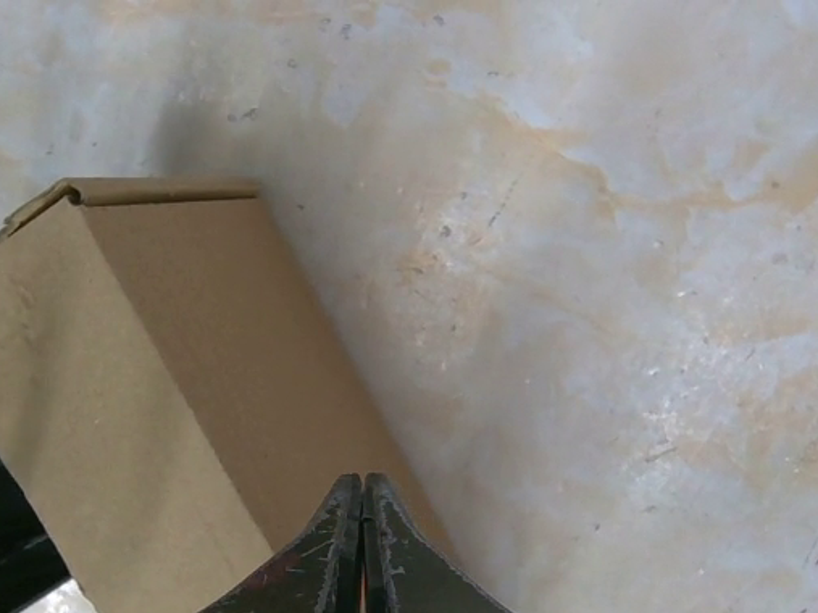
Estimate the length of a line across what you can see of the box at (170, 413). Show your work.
Real size ≈ 10.2 cm
Opposite edges: (26, 493), (331, 326)
Size in the image = √((331 − 26)² + (493 − 326)²) = 348 px
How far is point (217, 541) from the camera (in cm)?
15.4
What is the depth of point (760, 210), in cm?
19.8
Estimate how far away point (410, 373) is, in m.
0.233
